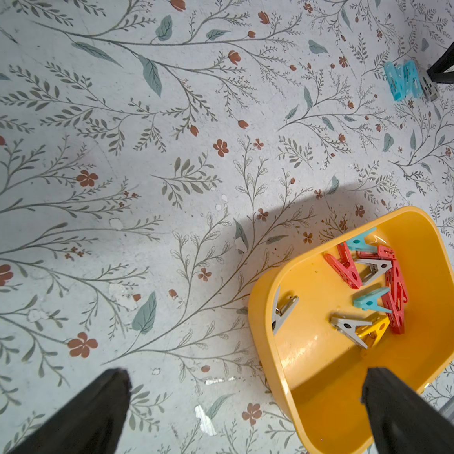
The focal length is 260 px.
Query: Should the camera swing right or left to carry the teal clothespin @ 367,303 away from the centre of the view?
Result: Left
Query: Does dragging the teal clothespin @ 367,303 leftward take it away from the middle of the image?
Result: No
